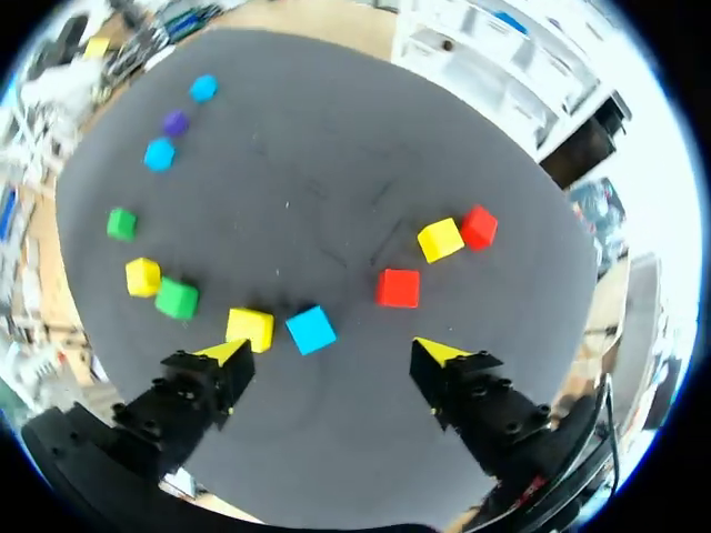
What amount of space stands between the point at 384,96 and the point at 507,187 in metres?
0.213

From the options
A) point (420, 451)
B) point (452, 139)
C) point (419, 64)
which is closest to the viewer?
point (420, 451)

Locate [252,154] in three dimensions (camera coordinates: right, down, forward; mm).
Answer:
(-103, -122, 244)

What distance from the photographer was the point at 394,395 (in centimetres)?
19.3

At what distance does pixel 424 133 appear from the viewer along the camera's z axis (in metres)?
0.259

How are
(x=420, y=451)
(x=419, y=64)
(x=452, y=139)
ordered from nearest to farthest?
(x=420, y=451), (x=452, y=139), (x=419, y=64)

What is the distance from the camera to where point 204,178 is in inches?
9.31

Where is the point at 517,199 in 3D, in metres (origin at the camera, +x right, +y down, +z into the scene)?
(0.239, -0.080, 0.245)

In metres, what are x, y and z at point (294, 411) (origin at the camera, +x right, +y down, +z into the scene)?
(-0.043, 0.145, 0.186)

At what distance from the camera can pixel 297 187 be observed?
23.5 centimetres

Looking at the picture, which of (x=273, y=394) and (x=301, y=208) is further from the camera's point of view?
(x=301, y=208)

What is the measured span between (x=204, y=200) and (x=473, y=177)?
323 mm

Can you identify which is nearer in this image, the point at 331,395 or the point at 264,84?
the point at 331,395

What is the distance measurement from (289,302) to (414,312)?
0.385ft

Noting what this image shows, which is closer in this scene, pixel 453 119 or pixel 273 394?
pixel 273 394

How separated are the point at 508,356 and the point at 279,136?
0.377 metres

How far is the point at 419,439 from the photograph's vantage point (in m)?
0.182

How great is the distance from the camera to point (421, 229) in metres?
0.229

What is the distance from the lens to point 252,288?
0.690ft

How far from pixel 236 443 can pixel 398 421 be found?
0.564 feet

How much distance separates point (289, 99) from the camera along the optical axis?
0.879 feet

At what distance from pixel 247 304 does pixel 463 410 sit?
198mm

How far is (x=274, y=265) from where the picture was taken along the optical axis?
21.6cm
